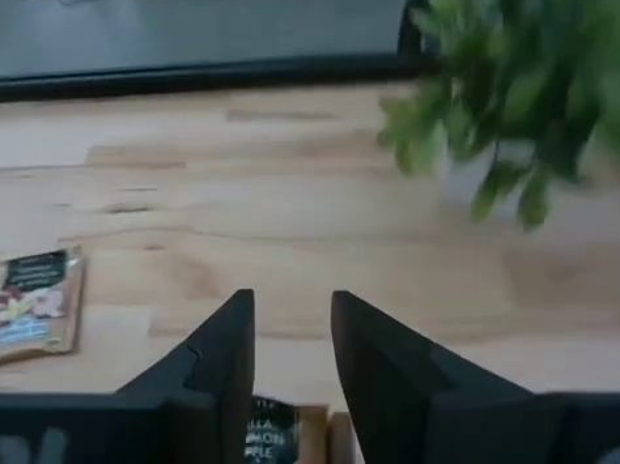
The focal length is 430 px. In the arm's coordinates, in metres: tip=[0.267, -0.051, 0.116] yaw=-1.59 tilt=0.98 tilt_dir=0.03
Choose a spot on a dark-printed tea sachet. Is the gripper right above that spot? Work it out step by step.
Dark-printed tea sachet: pixel (264, 433)
Spot straight below the gripper: (291, 420)
Offset right in the picture ≈ -0.011 m
Offset up in the picture ≈ -0.018 m
Picture right, in the arm's axes = (cos(yaw), sin(yaw)) = (cos(-1.59), sin(-1.59)) = (-0.019, -1.000)
Picture up, in the arm's axes = (-sin(yaw), cos(yaw)) = (1.000, -0.019)
Move = offset right × picture right + offset up × picture up = -0.011 × (-0.019, -1.000) + (-0.018) × (1.000, -0.019) = (-0.018, 0.011) m
Goal = tip + move = (0.267, -0.051) + (-0.018, 0.011) = (0.249, -0.040) m
Distance to move = √((-0.018)² + 0.011²) = 0.021 m
Lined up (within 0.02 m)? 0.021 ≥ 0.02, so no
